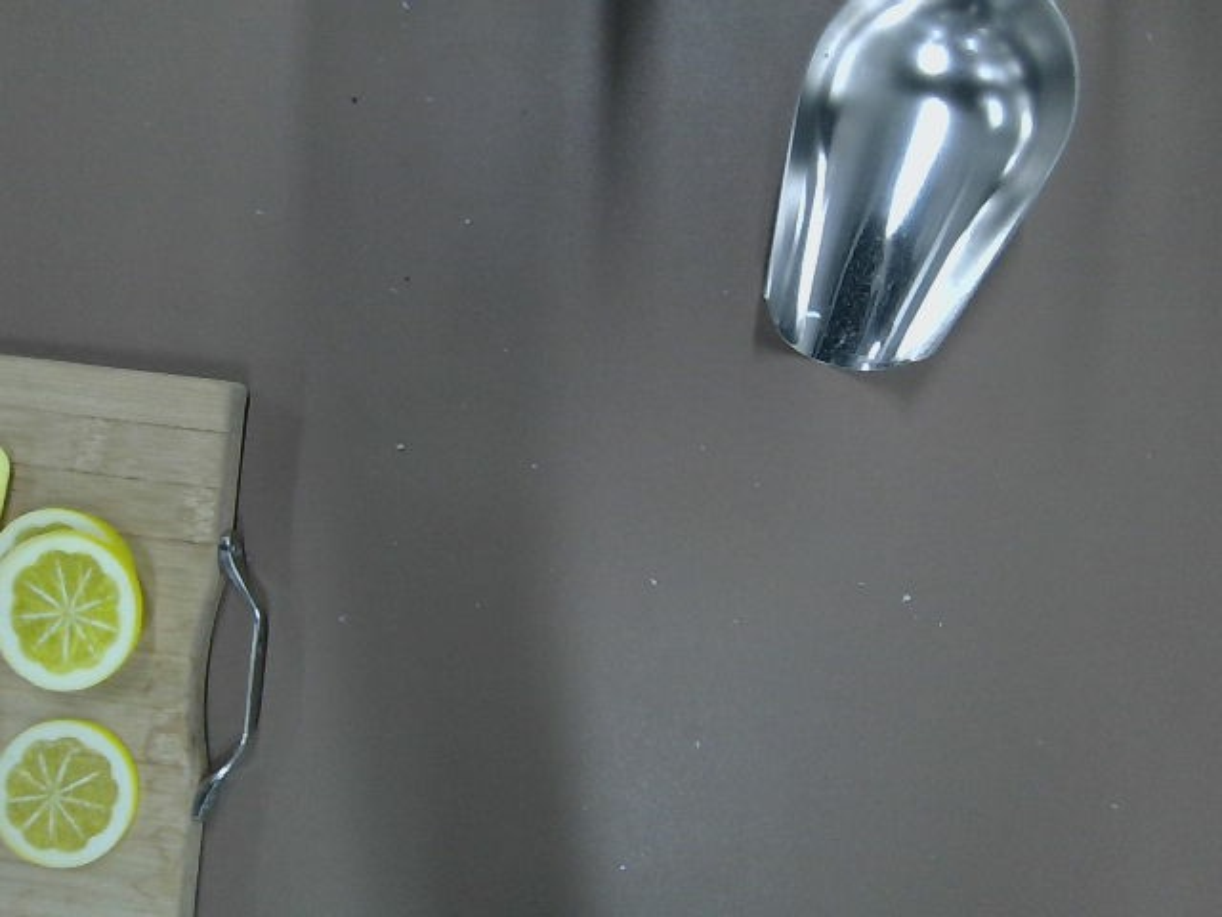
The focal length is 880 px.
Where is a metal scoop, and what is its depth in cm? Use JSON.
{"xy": [936, 106], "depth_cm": 32.8}
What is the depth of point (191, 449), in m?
0.349
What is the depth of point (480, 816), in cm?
36.6
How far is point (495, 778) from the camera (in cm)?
36.6
